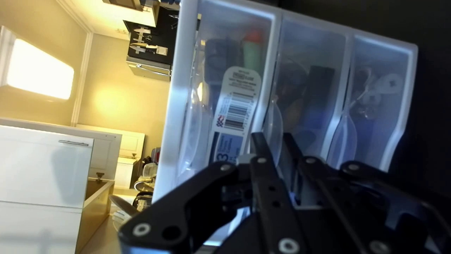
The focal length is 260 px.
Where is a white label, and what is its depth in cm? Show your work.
Position in the image: (241, 79)
Opposite edges: (215, 112), (251, 120)
Apparent span = √((251 - 215)² + (120 - 112)²) = 37 px
True span ≈ 2.4 cm
Distance from the camera = focal length × true span / apparent span = 260 × 2.4 / 37 = 16.9 cm
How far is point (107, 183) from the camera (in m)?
2.268
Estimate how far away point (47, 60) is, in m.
2.817
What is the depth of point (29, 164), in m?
1.462
